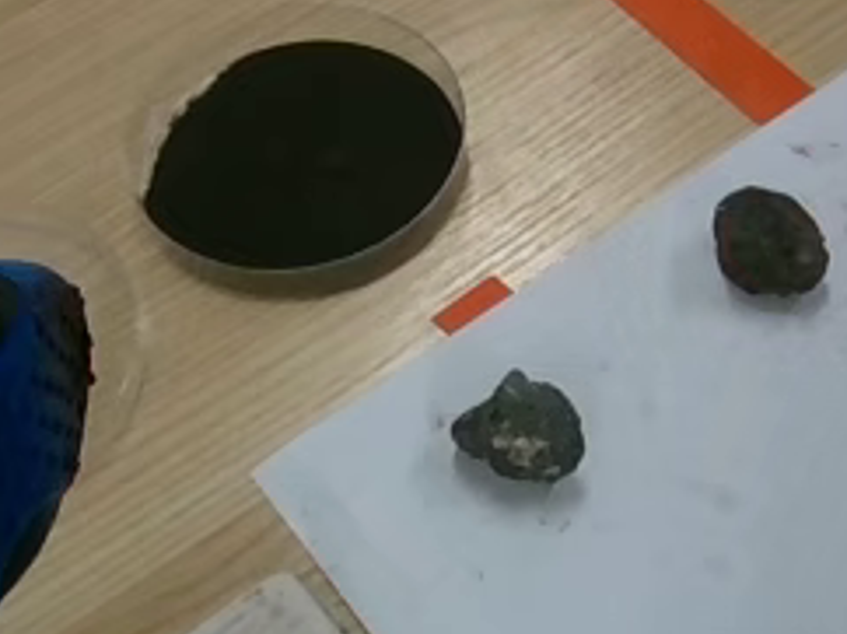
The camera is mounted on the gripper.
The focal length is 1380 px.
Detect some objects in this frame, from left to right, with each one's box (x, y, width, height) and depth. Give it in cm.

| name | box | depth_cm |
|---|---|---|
| black powder | [144, 42, 318, 228] | 36.2 |
| dark rock | [452, 371, 132, 112] | 30.0 |
| dark rock | [714, 186, 116, 112] | 32.4 |

